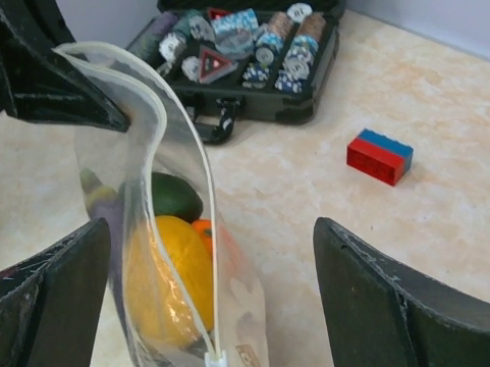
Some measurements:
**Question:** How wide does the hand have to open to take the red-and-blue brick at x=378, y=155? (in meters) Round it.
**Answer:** about 0.05 m

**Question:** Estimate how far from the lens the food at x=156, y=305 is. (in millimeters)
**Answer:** about 266 mm

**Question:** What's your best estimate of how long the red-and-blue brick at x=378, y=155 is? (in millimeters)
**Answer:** about 71 mm

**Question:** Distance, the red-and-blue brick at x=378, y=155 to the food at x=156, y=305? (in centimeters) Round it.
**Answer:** about 33 cm

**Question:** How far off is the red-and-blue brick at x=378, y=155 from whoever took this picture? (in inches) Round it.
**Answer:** about 20 in

